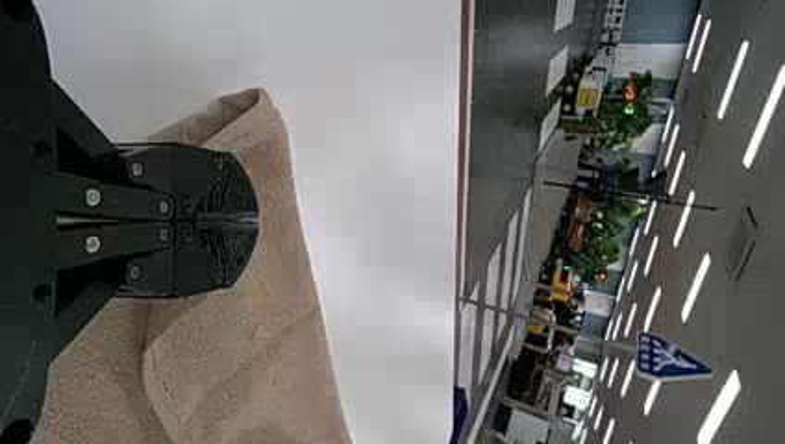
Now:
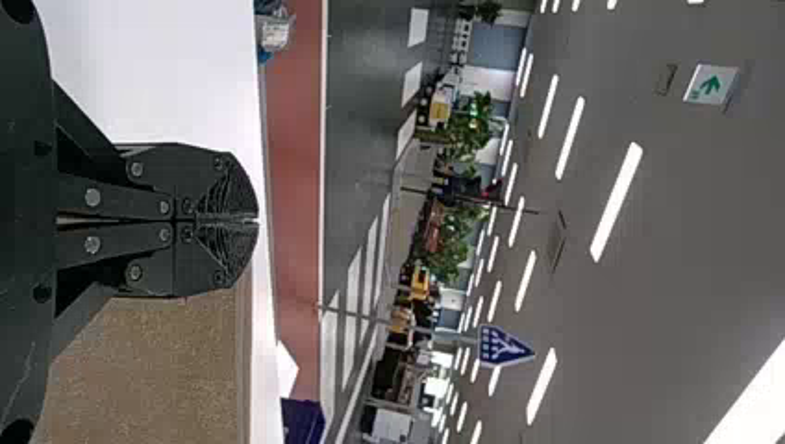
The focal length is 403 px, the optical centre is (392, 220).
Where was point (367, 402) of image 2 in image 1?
[502, 400]
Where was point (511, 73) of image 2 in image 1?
[680, 46]
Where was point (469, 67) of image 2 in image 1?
[624, 45]
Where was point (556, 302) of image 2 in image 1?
[740, 316]
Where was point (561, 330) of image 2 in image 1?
[749, 350]
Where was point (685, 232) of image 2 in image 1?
out of view
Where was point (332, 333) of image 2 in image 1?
[471, 326]
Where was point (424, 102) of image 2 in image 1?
[570, 89]
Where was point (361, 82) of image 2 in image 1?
[505, 74]
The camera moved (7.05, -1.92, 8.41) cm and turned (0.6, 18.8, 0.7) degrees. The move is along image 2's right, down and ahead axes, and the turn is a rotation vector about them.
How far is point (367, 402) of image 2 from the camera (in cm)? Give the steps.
Match in image 1: (502, 400)
Lens distortion: small
Corrected for the turn = (502, 400) rotated by (-0.6, -18.8, -0.7) degrees = (369, 398)
Parallax in y = 398 - 402 = -4 px, too small to triangulate
Estimated depth ≈ 902.5 cm
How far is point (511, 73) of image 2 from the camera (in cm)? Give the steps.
Match in image 1: (680, 46)
Lens distortion: small
Corrected for the turn = (680, 46) rotated by (-0.6, -18.8, -0.7) degrees = (511, 74)
Parallax in y = 74 - 73 = 1 px, too small to triangulate
Estimated depth ≈ 1422.5 cm
